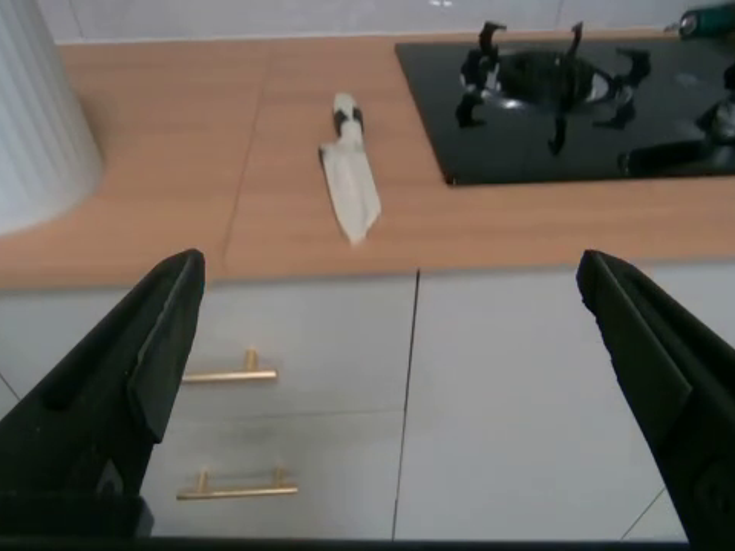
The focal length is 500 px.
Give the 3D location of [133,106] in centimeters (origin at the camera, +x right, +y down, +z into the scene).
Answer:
(-28.4, -20.6, 59.9)

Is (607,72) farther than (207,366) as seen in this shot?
Yes

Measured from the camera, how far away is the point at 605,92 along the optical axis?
62.9cm

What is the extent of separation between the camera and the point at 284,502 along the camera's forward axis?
0.732 m

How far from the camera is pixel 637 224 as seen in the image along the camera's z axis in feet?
1.444

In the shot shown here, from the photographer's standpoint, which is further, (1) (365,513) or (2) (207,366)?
(1) (365,513)

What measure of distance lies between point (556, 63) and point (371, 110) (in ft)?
0.863

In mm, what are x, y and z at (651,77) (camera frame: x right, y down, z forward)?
(390, -273, 688)

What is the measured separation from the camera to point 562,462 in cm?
73.2

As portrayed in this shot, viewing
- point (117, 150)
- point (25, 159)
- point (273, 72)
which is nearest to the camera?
point (25, 159)

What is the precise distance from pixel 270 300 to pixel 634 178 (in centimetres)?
36.8

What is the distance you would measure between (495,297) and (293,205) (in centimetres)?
20.0

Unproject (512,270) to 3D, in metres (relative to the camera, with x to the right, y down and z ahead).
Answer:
(0.124, -0.004, 0.430)

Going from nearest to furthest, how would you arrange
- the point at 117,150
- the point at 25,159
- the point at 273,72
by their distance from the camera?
the point at 25,159 < the point at 117,150 < the point at 273,72

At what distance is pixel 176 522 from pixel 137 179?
1.838 feet

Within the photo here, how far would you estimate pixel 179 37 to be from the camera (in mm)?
820

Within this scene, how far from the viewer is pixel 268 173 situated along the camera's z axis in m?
0.487

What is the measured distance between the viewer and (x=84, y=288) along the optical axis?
0.393 meters

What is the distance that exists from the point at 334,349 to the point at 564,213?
0.246m

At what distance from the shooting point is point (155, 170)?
49.0 cm

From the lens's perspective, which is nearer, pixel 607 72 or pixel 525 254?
pixel 525 254

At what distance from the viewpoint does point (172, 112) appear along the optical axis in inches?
23.24

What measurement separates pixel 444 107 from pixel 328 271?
0.307 metres
